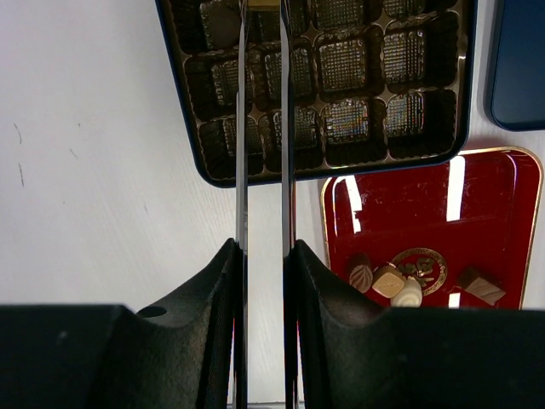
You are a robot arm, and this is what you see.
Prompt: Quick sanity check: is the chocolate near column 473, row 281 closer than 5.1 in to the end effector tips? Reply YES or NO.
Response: NO

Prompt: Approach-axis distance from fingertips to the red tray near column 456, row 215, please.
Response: 9.5 cm

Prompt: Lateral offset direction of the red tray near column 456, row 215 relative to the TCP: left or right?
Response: right

